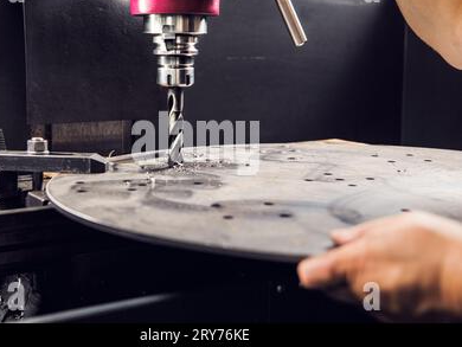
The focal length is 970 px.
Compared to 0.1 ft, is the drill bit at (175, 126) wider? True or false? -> False
